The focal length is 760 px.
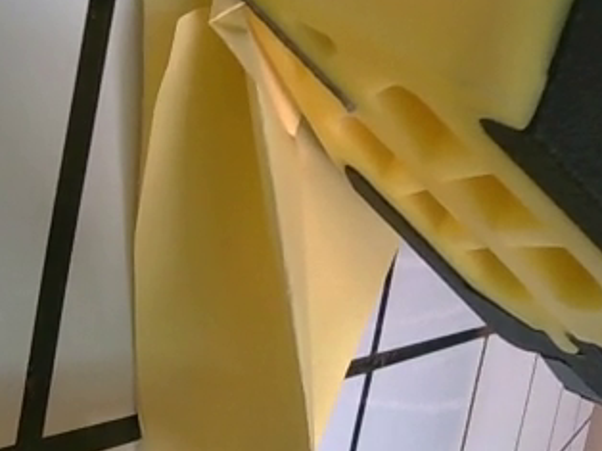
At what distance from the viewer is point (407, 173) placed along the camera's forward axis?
10.2 centimetres

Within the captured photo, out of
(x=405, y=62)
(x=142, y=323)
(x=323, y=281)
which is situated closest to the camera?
(x=405, y=62)

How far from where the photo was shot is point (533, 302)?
0.099m

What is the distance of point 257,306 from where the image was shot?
0.103 m

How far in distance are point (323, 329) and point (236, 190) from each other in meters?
0.048

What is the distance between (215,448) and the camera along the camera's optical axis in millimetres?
104

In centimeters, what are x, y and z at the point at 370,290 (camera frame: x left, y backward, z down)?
(-1.4, -16.0, 1.4)

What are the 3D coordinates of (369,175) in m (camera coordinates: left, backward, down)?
(-0.010, -0.111, -0.007)

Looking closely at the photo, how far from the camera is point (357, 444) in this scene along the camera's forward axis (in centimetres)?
17.6

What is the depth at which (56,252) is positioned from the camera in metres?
0.083

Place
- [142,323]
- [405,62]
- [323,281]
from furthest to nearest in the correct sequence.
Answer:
[323,281]
[142,323]
[405,62]

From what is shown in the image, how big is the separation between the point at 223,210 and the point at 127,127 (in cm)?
1.9

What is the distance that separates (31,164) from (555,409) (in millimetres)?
403

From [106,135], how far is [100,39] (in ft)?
0.035

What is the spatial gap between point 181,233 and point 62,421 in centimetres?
2.8

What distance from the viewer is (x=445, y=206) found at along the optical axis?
0.097 meters

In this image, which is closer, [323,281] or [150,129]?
[150,129]

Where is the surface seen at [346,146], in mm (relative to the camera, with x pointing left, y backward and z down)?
(-6, -110, -11)

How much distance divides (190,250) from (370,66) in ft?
0.115

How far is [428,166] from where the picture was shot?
9.1 centimetres

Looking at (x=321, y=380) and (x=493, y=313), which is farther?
(x=321, y=380)

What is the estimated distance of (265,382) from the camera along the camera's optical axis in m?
0.104

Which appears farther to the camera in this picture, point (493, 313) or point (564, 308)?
point (493, 313)
